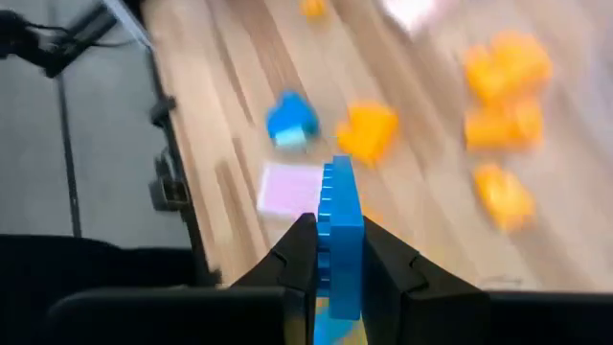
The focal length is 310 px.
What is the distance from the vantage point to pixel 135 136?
5.897ft

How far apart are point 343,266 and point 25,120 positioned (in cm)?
305.8

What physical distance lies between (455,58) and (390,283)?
1.239 ft

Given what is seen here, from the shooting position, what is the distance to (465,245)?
330 mm

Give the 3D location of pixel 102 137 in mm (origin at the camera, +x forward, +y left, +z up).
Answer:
(1913, 1265, 221)

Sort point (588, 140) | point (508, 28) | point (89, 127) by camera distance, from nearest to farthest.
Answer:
point (588, 140), point (508, 28), point (89, 127)

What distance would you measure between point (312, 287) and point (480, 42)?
1.299 ft

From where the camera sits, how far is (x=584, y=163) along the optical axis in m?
0.30

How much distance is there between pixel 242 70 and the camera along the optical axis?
1.617 feet

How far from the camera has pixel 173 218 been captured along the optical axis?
48.8cm

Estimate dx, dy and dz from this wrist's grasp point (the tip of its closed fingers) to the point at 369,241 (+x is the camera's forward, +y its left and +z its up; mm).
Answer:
(-26, -6, 0)

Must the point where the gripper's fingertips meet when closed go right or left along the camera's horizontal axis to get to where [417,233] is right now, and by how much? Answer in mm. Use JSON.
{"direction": "right", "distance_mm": 113}

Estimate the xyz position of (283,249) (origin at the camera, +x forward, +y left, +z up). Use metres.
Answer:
(0.077, 0.006, -0.019)

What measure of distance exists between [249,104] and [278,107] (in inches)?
3.10

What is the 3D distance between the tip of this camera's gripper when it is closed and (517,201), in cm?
26.3

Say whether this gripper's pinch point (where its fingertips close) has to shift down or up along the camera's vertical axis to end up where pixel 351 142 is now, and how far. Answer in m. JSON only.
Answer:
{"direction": "up", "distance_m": 0.055}

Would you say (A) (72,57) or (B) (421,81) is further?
(A) (72,57)

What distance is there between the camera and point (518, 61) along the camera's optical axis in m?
0.31

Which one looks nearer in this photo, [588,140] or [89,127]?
[588,140]

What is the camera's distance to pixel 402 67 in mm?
393

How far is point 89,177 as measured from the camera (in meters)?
1.89

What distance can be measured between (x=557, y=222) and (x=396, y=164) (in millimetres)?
167

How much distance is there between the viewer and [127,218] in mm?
1697

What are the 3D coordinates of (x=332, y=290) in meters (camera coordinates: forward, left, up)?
(0.090, -0.007, -0.034)

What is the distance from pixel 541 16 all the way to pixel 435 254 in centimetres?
28.7

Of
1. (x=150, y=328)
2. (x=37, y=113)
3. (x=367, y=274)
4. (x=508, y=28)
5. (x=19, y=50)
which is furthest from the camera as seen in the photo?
(x=37, y=113)

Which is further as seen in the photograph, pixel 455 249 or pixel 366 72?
pixel 366 72
